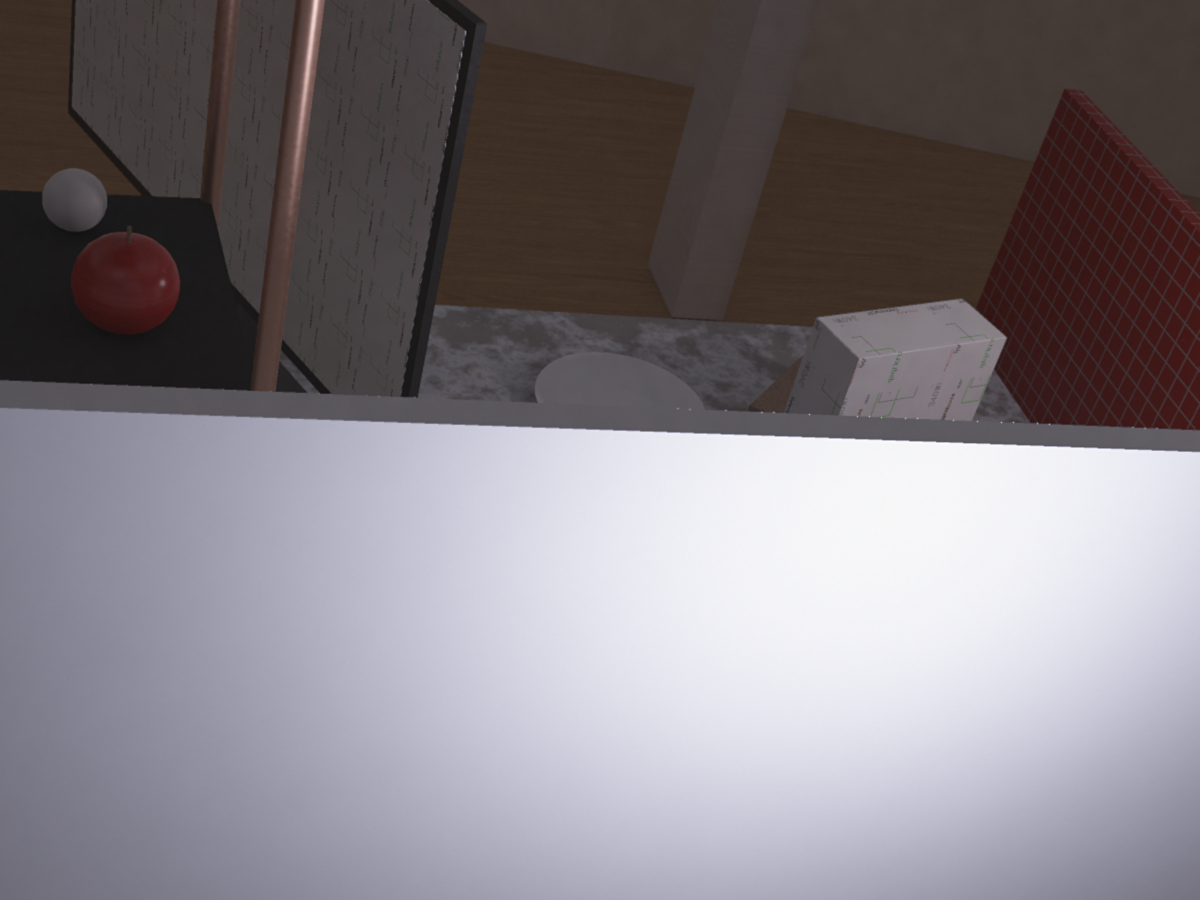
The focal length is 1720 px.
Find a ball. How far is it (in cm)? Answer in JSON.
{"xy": [74, 200], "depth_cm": 107.9}
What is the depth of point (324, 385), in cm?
127.9
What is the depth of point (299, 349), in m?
1.30
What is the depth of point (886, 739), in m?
1.00
